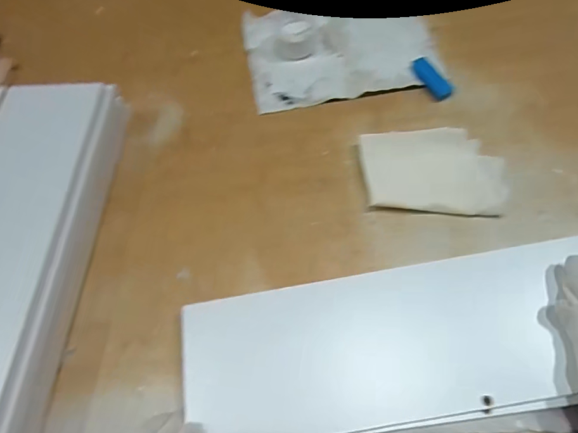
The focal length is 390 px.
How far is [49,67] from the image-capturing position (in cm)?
63.5

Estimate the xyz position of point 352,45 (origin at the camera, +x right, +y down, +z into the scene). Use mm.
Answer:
(95, -257, 591)

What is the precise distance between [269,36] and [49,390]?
1.800 feet

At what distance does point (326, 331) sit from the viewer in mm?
412

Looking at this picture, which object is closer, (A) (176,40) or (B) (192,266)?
(B) (192,266)

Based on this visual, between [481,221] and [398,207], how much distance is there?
95mm

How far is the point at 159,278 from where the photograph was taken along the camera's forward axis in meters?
0.469

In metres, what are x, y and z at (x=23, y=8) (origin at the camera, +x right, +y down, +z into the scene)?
(-0.475, -0.373, 0.704)

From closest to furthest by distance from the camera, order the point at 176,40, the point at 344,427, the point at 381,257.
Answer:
the point at 344,427
the point at 381,257
the point at 176,40

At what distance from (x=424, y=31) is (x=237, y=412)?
57.1 cm

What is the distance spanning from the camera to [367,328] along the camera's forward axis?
0.413 metres

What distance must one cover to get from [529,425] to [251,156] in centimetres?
42.2

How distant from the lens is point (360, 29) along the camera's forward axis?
0.606 m

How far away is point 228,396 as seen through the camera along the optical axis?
385 millimetres

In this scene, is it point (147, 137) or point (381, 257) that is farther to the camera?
point (147, 137)

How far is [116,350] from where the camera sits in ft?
1.426

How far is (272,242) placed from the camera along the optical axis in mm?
478

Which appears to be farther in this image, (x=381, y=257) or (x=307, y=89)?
(x=307, y=89)

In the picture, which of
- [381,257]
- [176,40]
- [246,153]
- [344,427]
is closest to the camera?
[344,427]

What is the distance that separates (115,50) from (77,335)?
453 millimetres

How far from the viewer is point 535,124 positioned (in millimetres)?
526

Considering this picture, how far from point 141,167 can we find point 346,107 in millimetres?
293

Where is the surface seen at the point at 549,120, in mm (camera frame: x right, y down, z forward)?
(350, -129, 528)
